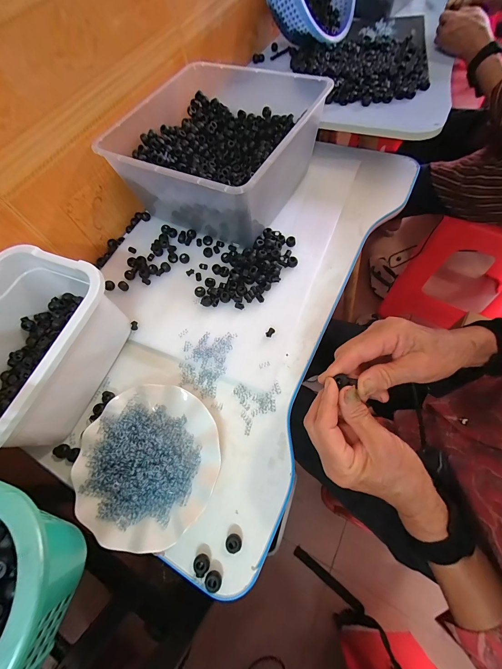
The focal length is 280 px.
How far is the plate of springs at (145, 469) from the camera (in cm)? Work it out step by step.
Opposite edges: (145, 385), (145, 554)
Real span ~ 21.2 cm
Span in pixels = 554 - 385 = 169 px
Distance = focal length * real span / span in pixels = 280 * 21.2 / 169 = 35.1 cm
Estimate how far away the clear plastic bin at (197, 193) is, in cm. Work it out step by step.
Opposite edges: (104, 132), (296, 189)
Real span ~ 36.6 cm
Span in pixels = sqrt((296 - 104)**2 + (189 - 132)**2) = 200 px
Distance = focal length * real span / span in pixels = 280 * 36.6 / 200 = 51.2 cm
